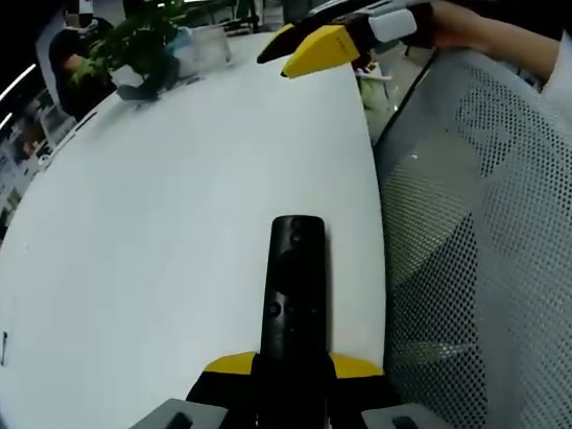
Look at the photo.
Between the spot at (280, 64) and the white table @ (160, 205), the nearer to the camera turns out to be the white table @ (160, 205).
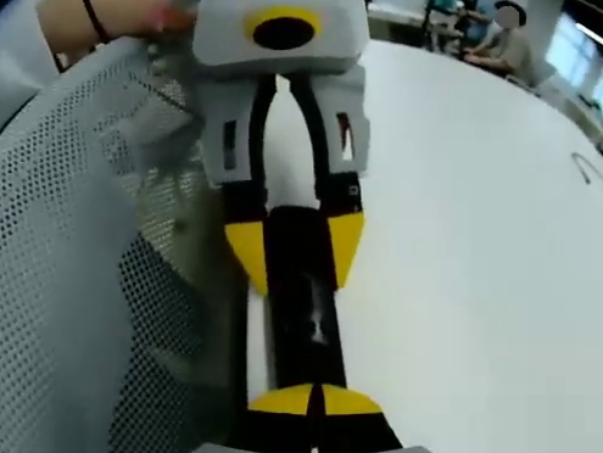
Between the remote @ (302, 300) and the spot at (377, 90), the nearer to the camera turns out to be the remote @ (302, 300).
